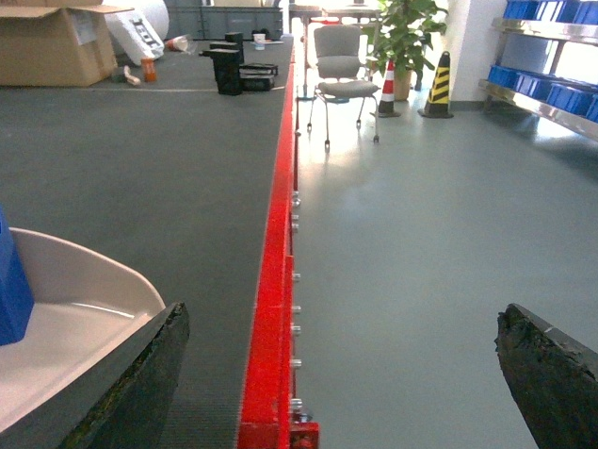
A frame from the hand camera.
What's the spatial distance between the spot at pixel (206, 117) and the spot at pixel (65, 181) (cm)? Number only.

45

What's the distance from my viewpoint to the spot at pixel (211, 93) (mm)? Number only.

1310

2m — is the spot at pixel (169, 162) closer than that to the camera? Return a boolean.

true

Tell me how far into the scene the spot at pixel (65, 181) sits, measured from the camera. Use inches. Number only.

28

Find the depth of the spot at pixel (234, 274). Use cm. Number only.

46

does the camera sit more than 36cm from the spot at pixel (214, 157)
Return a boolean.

true

